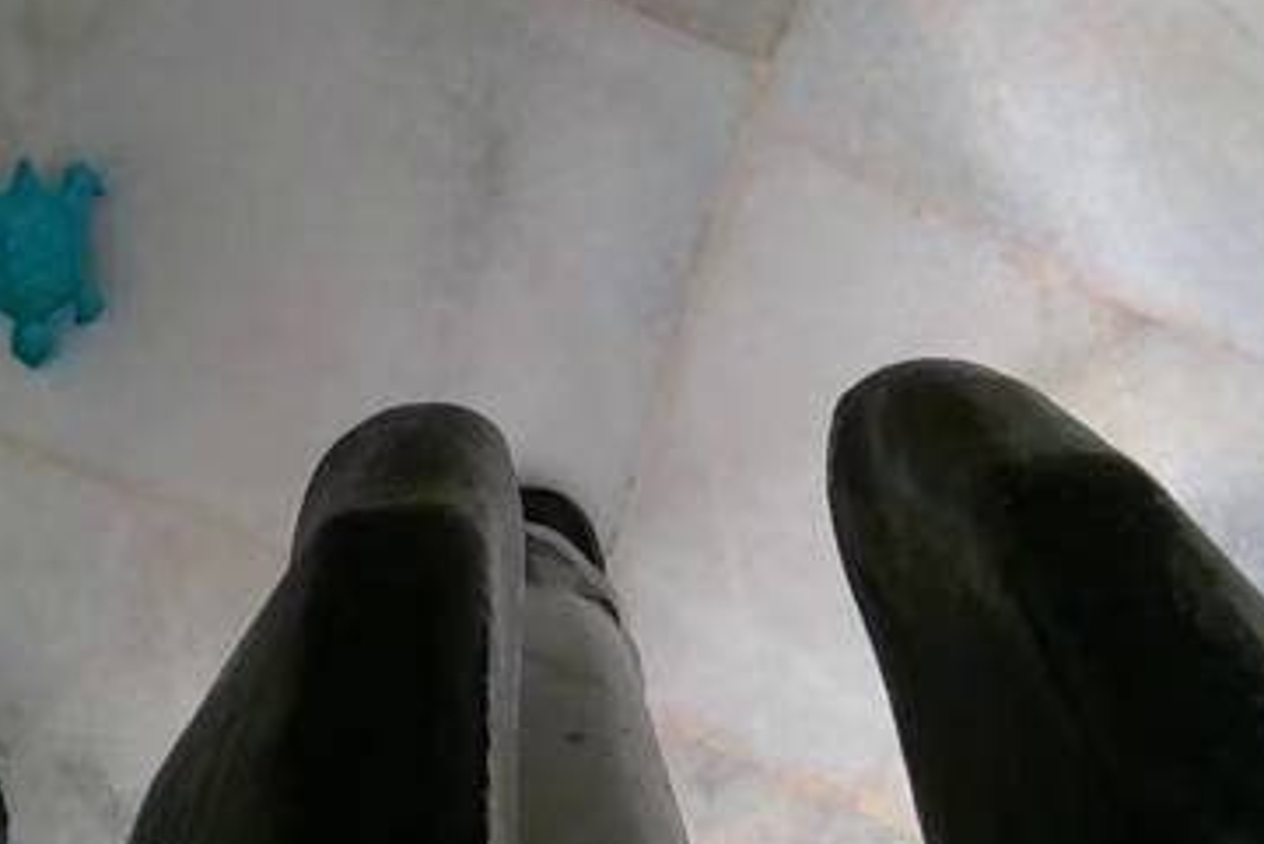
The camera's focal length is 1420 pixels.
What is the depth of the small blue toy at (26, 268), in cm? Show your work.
Physical span ~ 9.3 cm
Edges: (26, 159), (26, 365)
Span in pixels = 365 - 159 = 206 px
Distance from the camera = focal length * physical span / span in pixels = 1420 * 9.3 / 206 = 64.1 cm
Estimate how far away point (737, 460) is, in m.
0.632
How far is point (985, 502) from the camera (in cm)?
7.7
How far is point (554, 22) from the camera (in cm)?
63.7
